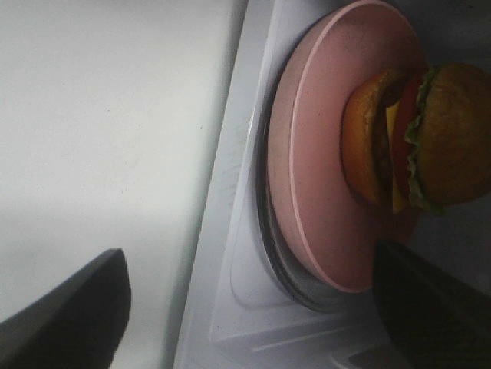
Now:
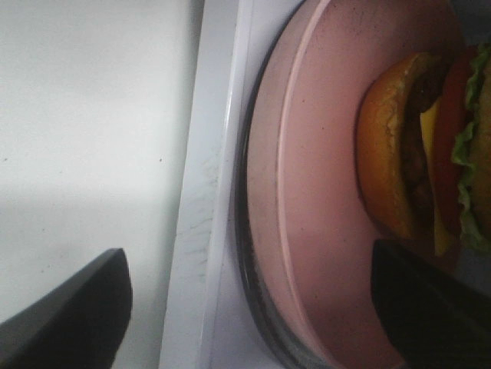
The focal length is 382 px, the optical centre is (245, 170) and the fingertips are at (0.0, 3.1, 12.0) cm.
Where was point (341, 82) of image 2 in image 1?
[334, 83]
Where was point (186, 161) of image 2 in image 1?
[222, 126]
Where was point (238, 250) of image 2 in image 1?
[256, 187]
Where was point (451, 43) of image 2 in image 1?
[415, 62]
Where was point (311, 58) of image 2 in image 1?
[316, 64]
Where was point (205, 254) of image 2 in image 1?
[233, 189]
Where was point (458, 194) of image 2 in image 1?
[407, 163]
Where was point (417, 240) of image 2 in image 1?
[382, 205]
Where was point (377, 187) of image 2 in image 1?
[354, 159]
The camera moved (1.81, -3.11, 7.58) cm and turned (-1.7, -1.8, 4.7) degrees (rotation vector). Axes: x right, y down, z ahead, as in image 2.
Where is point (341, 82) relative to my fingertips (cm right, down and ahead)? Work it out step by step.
Match in image 1: (334, 83)
Lens distortion: small
With the camera's turn undone = (334, 83) rotated by (1.7, 1.8, -4.7) degrees = (339, 63)
Shift in y = 63 − 82 = -19 px
Pixels from centre = 63 − 170 = -107 px
Depth = (focal length × move down − pixels from centre × move ahead) ÷ shift = (382 × (-3.11) − (-107) × 7.58) ÷ (-19) = (-1188.02 − (-811.06)) ÷ (-19) = -376.96 ÷ (-19) = 19.8 cm
Right of the camera = (x − centre x) × depth ÷ focal length = (341 − 245) × 19.8 ÷ 382 = 5.0 cm
Down from the camera = (y − centre y) × depth ÷ focal length = (82 − 170) × 19.8 ÷ 382 = -4.6 cm
Offset = (right, down, depth) − fingertips = (5.0, -4.6, 19.8) − (0.0, 3.1, 12.0) = (5.0, -7.7, 7.8) cm
Would closing now pinch that exact spot? no
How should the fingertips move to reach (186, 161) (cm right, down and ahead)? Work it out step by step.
Match in image 1: (222, 126)
Lens distortion: small
With the camera's turn undone = (222, 126) rotated by (1.7, 1.8, -4.7) degrees = (230, 116)
Shift in y = 116 − 161 = -45 px
Pixels from centre = 116 − 170 = -54 px
Depth = (focal length × move down − pixels from centre × move ahead) ÷ shift = (382 × (-3.11) − (-54) × 7.58) ÷ (-45) = (-1188.02 − (-409.32)) ÷ (-45) = -778.7 ÷ (-45) = 17.3 cm
Right of the camera = (x − centre x) × depth ÷ focal length = (186 − 245) × 17.3 ÷ 382 = -2.7 cm
Down from the camera = (y − centre y) × depth ÷ focal length = (161 − 170) × 17.3 ÷ 382 = -0.4 cm
Offset = (right, down, depth) − fingertips = (-2.7, -0.4, 17.3) − (0.0, 3.1, 12.0) = (-2.7, -3.5, 5.3) cm
Would closing now pinch that exact spot? no
